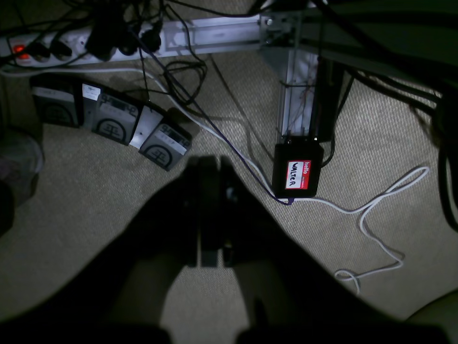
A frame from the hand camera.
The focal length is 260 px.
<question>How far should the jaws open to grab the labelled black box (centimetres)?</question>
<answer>The labelled black box: about 10.0 centimeters.</answer>
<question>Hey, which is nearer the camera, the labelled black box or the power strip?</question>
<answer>The power strip, it seems.</answer>
